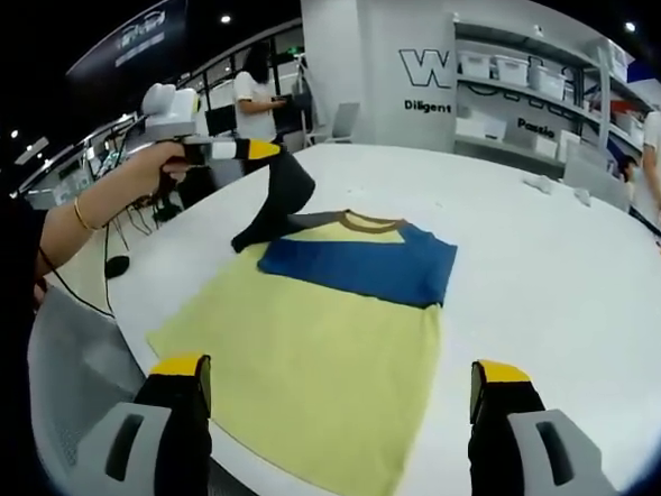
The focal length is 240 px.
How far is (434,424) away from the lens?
16.1 cm

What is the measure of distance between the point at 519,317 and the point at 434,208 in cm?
32.1

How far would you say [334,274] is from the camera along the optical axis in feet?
1.150

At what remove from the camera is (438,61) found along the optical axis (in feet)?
5.654

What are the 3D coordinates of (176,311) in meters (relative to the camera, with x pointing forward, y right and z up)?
(0.314, -0.249, -0.100)

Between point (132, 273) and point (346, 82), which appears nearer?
point (132, 273)

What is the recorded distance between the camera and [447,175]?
67.7cm

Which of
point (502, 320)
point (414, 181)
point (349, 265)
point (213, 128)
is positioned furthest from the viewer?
point (213, 128)

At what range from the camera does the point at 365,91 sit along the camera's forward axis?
2.123m

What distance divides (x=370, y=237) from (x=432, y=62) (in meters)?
2.579

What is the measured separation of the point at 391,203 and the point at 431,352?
14.85 inches

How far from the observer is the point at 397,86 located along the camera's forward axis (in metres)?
2.111

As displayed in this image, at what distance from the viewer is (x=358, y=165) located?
0.800 metres

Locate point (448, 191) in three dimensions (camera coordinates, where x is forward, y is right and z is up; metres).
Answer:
(0.572, 0.318, 0.155)

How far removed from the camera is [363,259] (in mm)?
370

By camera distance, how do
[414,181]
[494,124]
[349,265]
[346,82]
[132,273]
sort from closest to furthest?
[349,265], [132,273], [414,181], [494,124], [346,82]

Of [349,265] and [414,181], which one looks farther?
[414,181]

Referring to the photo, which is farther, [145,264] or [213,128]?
[213,128]

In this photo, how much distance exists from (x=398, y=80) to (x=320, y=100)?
914mm

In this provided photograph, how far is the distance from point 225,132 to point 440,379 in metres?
3.112

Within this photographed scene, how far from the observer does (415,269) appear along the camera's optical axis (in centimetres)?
33.7

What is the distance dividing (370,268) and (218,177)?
8.067ft

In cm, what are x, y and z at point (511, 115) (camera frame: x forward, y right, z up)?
(164.2, 187.6, 141.7)
